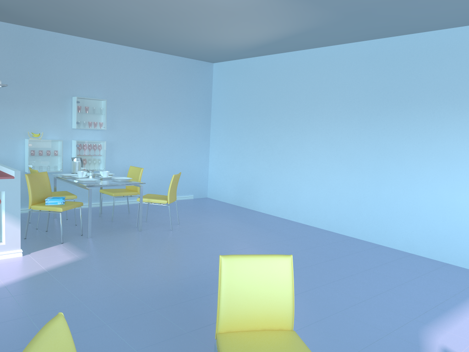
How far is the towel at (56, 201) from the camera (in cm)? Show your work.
Edges: (45, 202), (65, 202)
True span ≈ 21.7 cm
Span in pixels = 65 - 45 = 20 px
Focal length ≈ 410 px
Depth = focal length × true span / span in pixels = 410 × 21.7 / 20 = 444.9 cm
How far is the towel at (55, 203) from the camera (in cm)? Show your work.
Edges: (45, 204), (64, 202)
True span ≈ 21.5 cm
Span in pixels = √((64 - 45)² + (204 - 202)²) = 19 px
Depth = focal length × true span / span in pixels = 410 × 21.5 / 19 = 463.9 cm
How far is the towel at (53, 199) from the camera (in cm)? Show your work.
Edges: (45, 199), (65, 198)
True span ≈ 21.7 cm
Span in pixels = √((65 - 45)² + (199 - 198)²) = 20 px
Depth = focal length × true span / span in pixels = 410 × 21.7 / 20 = 444.9 cm
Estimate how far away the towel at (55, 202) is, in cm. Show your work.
Edges: (45, 203), (64, 202)
True span ≈ 21.5 cm
Span in pixels = √((64 - 45)² + (203 - 202)²) = 19 px
Depth = focal length × true span / span in pixels = 410 × 21.5 / 19 = 463.9 cm
